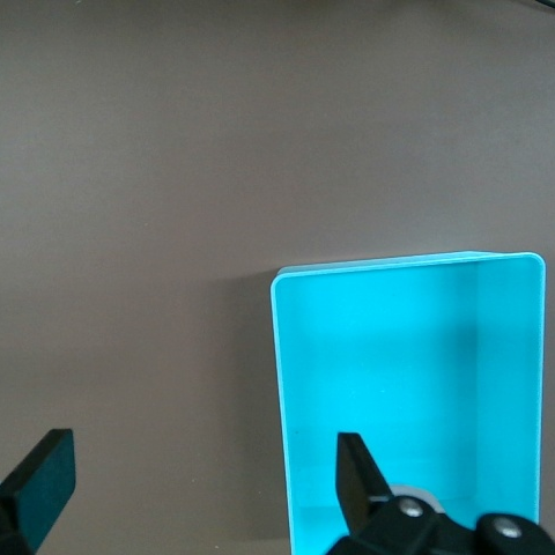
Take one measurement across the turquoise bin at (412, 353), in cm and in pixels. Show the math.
Physical size ≈ 26.1 cm
Opposite edges: (281, 412), (542, 391)
Size in pixels = √((542 - 281)² + (412 - 391)²) = 262 px
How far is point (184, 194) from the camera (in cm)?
48.4
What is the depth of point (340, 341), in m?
0.51
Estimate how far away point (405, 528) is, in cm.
9.7
